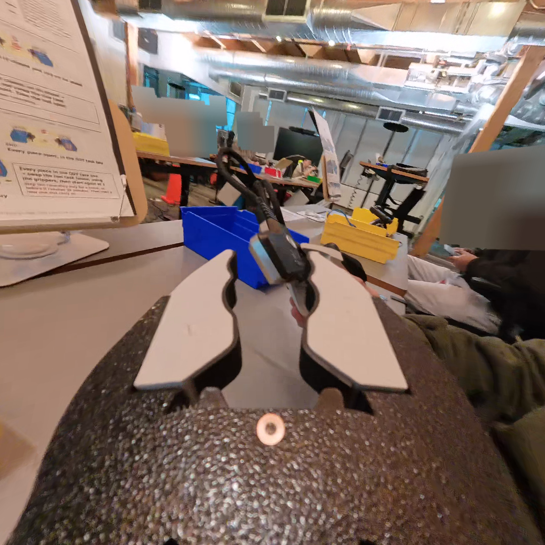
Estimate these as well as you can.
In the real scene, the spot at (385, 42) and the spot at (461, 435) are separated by 433.3 centimeters, point to point.
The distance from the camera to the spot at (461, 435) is 5.2 centimeters.
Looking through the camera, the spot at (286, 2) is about 297.0 centimeters away.
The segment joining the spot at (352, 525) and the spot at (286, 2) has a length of 460.2 centimeters.
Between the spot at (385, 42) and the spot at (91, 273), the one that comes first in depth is the spot at (91, 273).
